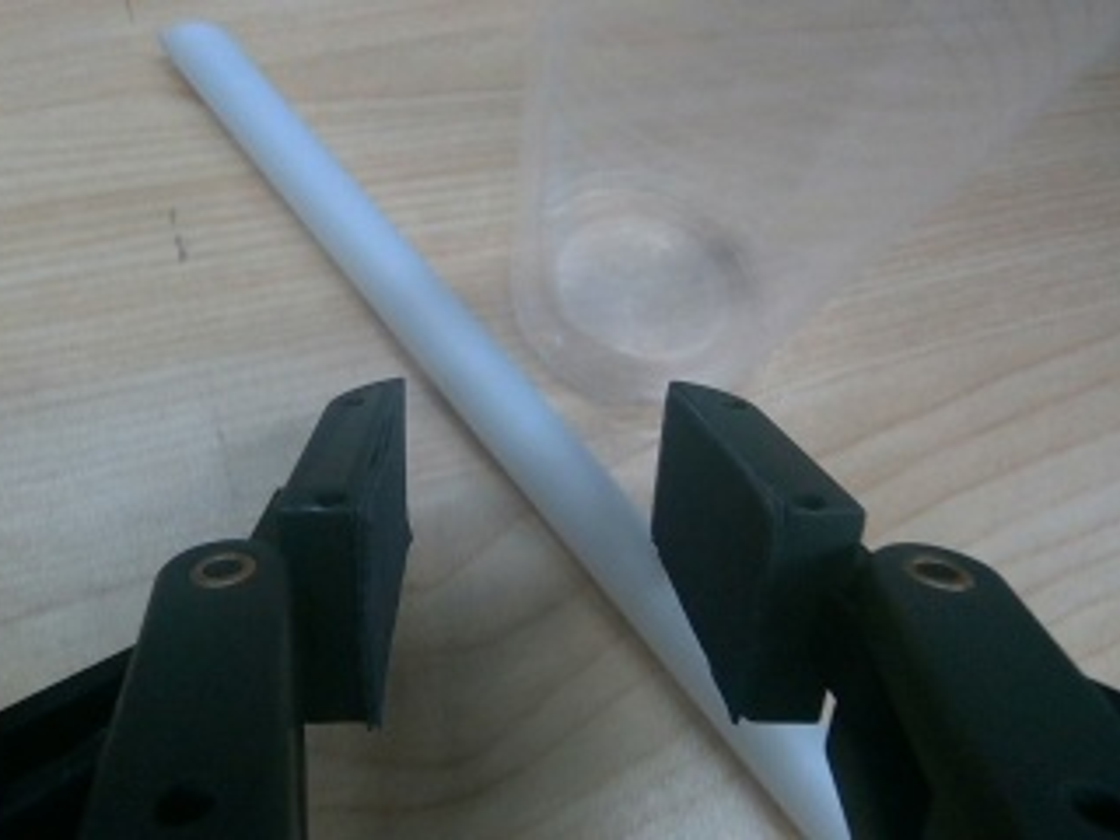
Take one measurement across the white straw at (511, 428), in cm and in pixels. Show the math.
Actual span ≈ 1.1 cm
Endpoints: (490, 446), (544, 401)
Span in the image = sqrt((544 - 490)^2 + (446 - 401)^2) = 70 px
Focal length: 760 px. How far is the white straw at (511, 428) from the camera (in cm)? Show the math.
Distance from the camera = focal length * actual span / span in the image = 760 * 1.1 / 70 = 11.9 cm
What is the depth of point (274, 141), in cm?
13.9
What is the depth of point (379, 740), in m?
0.106
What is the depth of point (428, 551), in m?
0.117
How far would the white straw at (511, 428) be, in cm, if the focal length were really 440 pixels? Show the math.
Distance from the camera = focal length * actual span / span in the image = 440 * 1.1 / 70 = 6.9 cm
